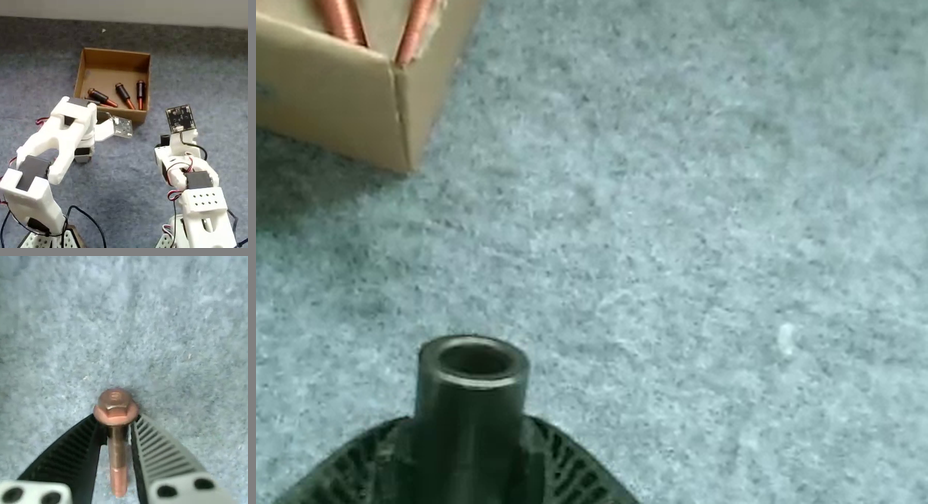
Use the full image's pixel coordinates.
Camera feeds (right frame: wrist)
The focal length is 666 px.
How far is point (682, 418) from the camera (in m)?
0.176
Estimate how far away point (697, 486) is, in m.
0.172
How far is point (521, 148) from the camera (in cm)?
19.2
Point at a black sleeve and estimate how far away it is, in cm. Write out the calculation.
Pixel: (468, 449)
Edge pixels: (407, 438), (518, 455)
Apparent size = √((518 - 407)² + (455 - 438)²) = 112 px
Real size ≈ 1.9 cm
Depth = focal length · real size / apparent size = 666 · 1.9 / 112 = 11.3 cm
